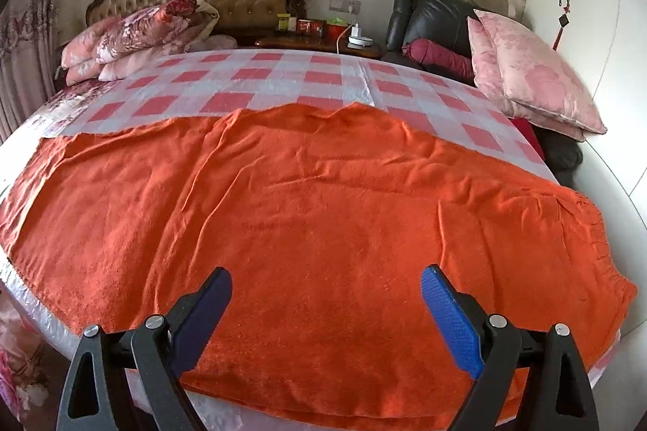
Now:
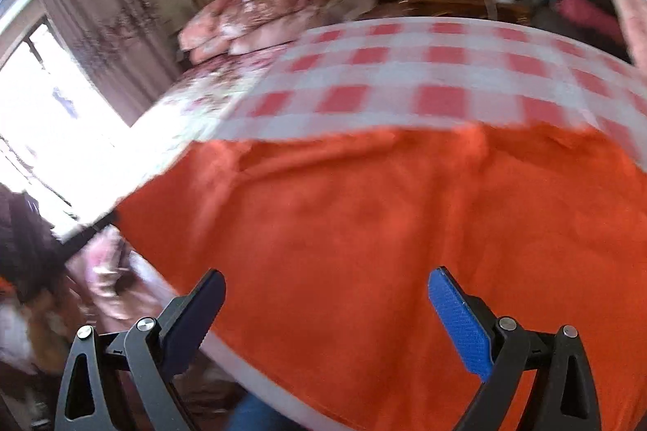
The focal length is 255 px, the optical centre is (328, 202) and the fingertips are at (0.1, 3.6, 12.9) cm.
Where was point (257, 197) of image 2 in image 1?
[73, 173]
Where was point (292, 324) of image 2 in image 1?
[72, 259]
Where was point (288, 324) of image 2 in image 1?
[70, 260]
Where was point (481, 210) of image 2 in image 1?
[226, 166]
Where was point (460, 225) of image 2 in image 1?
[203, 174]
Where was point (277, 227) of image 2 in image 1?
[79, 192]
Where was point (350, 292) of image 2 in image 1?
[115, 229]
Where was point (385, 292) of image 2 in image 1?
[136, 225]
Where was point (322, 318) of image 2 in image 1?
[92, 251]
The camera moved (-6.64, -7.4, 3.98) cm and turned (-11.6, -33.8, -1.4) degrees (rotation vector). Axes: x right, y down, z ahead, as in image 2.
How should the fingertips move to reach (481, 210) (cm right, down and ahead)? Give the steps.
In image 1: (226, 166)
Lens distortion: too large to triangulate
Depth by eye ≈ 14.5 cm
Right of the camera ≈ 9.9 cm
Down from the camera ≈ 0.6 cm
Offset = (right, down, depth) − fingertips = (9.9, 0.6, 14.5) − (0.1, 3.6, 12.9) = (9.8, -3.0, 1.6) cm
If I closed now, would that point be between the fingertips? no
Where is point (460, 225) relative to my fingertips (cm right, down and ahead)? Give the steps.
In image 1: (203, 174)
Lens distortion: noticeable, but triangulation still works here
Corrected for the turn = (203, 174) rotated by (11.6, 33.8, 1.4) degrees = (363, 123)
Parallax in y = 123 − 225 = -102 px
Pixels from centre = 123 − 202 = -79 px
Depth = (focal length × move down − pixels from centre × move ahead) / parallax = (255 × (-7.4) − (-79) × 3.98) / (-102) = (-1887 − (-314.42)) / (-102) = -1572.58 / (-102) = 15.4 cm
Right of the camera ≈ 8.8 cm
Down from the camera ≈ 1.5 cm
Offset = (right, down, depth) − fingertips = (8.8, 1.5, 15.4) − (0.1, 3.6, 12.9) = (8.7, -2.1, 2.5) cm
If I closed now, would that point be between the fingertips? no
